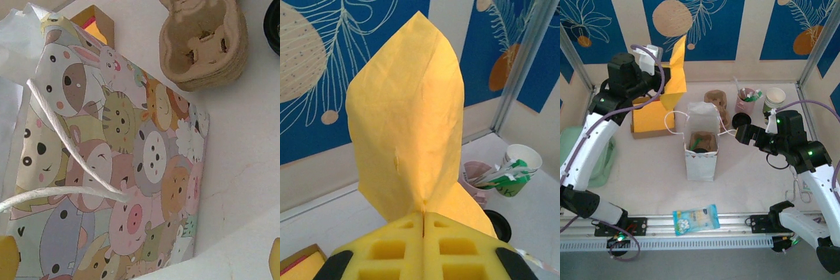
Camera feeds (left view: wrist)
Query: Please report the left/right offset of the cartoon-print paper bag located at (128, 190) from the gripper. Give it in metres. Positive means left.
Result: 0.011
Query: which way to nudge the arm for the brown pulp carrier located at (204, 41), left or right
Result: right
